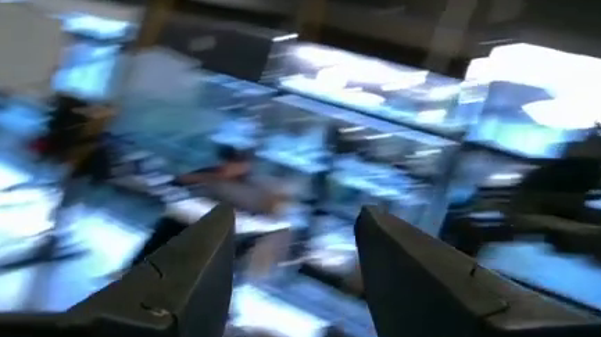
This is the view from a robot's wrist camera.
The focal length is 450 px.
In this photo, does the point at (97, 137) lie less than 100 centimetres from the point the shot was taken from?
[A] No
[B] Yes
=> A
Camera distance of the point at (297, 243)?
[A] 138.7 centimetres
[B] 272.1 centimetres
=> A
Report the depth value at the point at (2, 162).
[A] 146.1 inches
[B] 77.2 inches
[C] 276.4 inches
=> A
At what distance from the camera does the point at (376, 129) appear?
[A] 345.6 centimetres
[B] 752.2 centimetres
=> A
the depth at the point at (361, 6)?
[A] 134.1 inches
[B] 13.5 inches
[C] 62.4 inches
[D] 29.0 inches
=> A
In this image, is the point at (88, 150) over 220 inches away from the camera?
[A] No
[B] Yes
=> A
